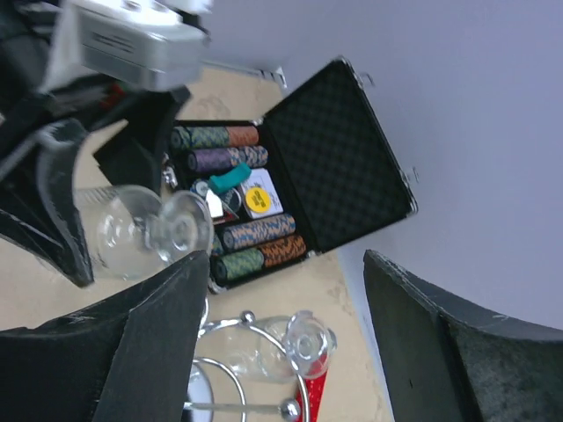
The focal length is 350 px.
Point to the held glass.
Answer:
(141, 229)

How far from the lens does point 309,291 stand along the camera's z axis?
65.6 cm

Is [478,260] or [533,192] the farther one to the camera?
[478,260]

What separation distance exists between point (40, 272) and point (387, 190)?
0.503 metres

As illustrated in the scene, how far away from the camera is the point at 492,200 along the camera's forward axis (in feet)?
1.775

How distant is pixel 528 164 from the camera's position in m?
0.502

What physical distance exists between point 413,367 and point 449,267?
0.572 m

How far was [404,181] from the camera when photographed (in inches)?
21.51

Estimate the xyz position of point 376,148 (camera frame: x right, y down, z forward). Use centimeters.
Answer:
(14.4, -11.3, 57.0)

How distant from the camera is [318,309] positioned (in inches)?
25.69

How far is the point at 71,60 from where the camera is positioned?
15.6 cm

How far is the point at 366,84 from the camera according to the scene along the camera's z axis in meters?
0.599

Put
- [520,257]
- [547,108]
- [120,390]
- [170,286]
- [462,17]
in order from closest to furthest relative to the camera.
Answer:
[120,390] < [170,286] < [547,108] < [520,257] < [462,17]

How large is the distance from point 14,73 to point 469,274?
0.622 meters

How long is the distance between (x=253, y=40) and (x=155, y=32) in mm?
707

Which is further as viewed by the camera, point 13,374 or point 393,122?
point 393,122

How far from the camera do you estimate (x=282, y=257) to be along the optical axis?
597 millimetres

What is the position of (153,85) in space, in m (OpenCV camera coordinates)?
(-0.059, -0.057, 0.151)
